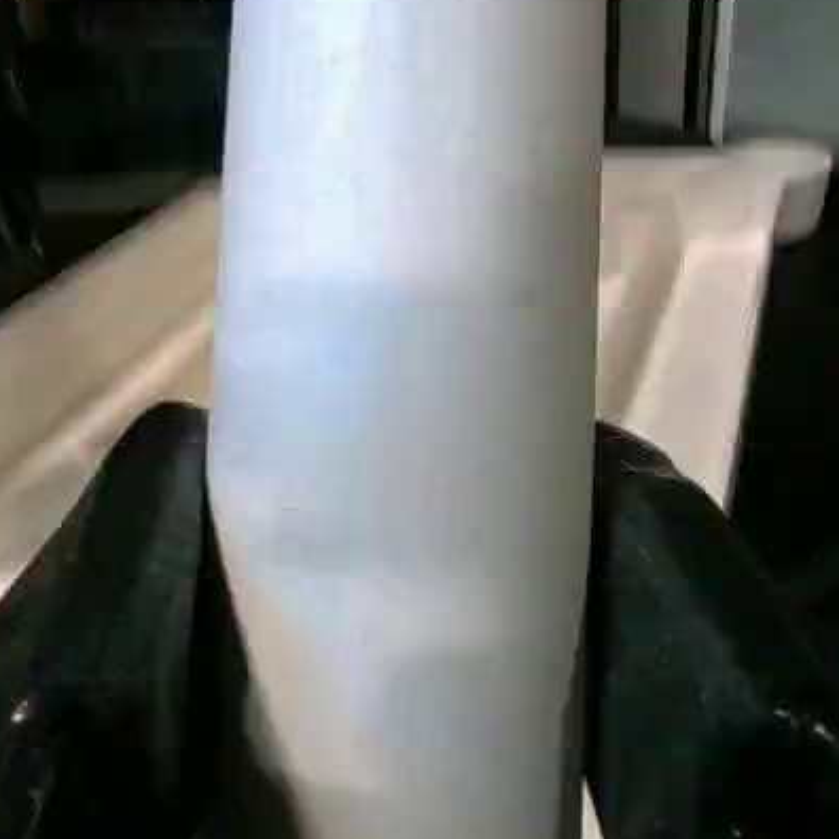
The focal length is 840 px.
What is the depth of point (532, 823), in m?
0.08
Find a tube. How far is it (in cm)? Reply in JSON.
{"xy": [403, 454], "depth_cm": 7.4}
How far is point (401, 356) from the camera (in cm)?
7.4
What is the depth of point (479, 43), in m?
0.07
